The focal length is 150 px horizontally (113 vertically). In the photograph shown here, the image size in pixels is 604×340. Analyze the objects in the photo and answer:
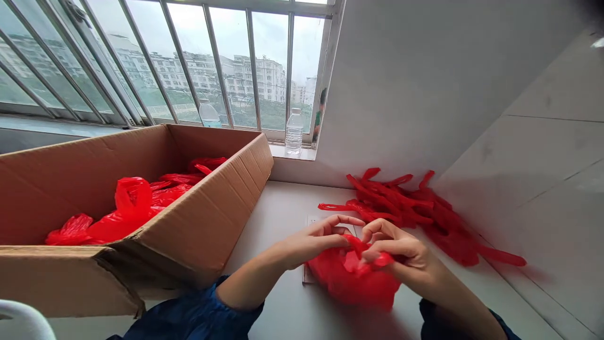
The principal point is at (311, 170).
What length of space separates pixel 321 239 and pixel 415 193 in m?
0.589

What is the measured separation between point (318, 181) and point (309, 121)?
39.9 cm

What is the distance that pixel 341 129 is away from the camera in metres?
0.609

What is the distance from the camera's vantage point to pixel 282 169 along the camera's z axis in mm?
623

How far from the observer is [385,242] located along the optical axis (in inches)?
7.56

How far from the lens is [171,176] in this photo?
458mm

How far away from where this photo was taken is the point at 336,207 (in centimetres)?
49.6

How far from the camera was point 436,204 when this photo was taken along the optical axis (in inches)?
20.43

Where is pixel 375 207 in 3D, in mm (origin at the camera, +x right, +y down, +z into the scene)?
(232, 181, 544)

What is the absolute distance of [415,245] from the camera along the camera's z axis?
181 mm

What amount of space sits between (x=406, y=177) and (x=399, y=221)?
0.810 ft

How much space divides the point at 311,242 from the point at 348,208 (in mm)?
316

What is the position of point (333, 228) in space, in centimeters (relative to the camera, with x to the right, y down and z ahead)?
(3.7, 13.1, 25.0)

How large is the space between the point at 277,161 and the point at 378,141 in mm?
430

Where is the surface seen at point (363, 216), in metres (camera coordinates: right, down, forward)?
(0.156, 0.187, 0.445)

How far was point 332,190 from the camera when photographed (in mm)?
635

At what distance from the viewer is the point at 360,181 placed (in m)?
0.622
